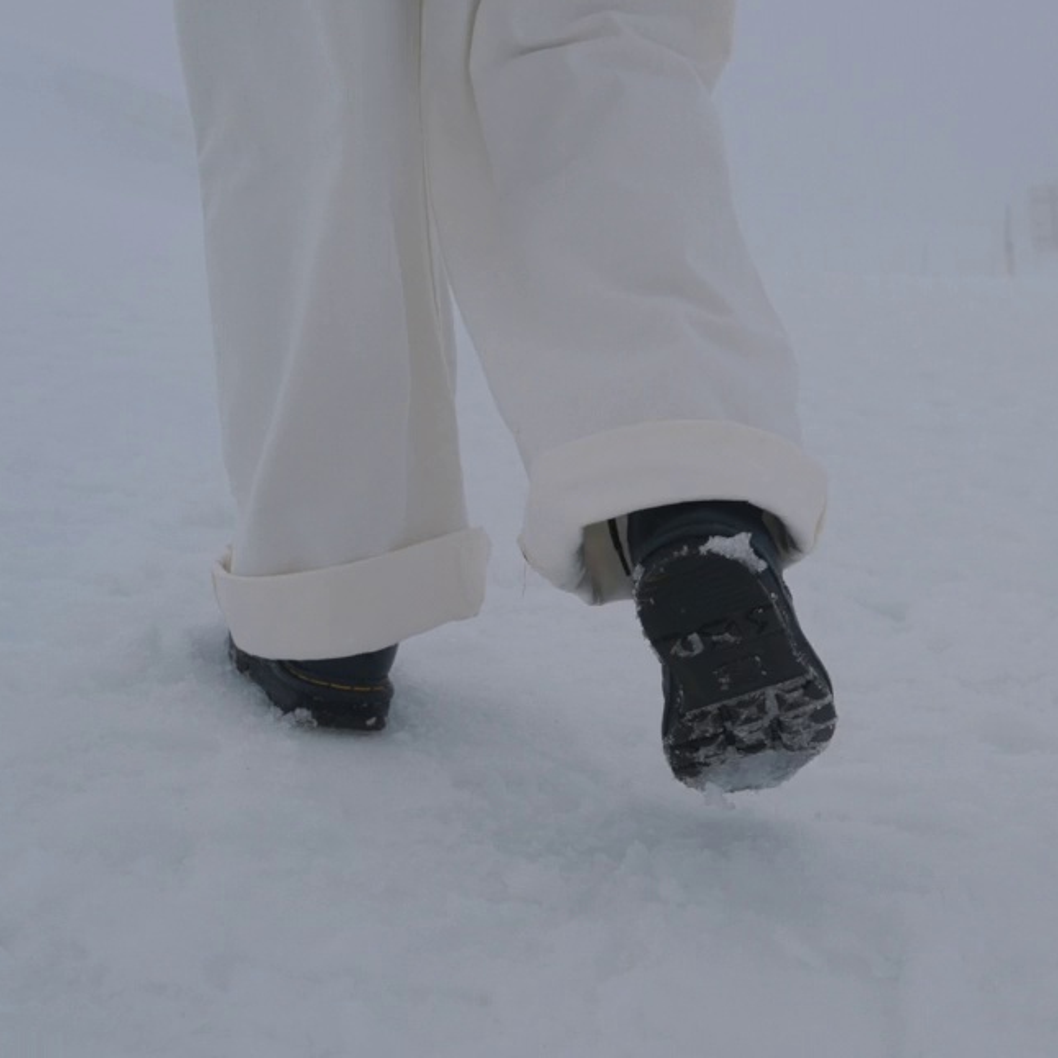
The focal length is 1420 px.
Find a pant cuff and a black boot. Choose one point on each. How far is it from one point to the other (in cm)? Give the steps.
Pant cuff: pixel (659, 482), depth ≈ 92.2 cm
Black boot: pixel (726, 647), depth ≈ 88.3 cm
Difference in the image plane ≈ 11.1 cm
Depth difference = 92.2 - 88.3 = 3.9 cm
Total distance = √(difference in the image plane² + depth difference²) = √(11.1² + 3.9²) = 11.8 cm
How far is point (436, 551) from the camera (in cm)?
115.1
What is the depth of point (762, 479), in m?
0.940
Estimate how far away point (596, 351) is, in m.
0.980
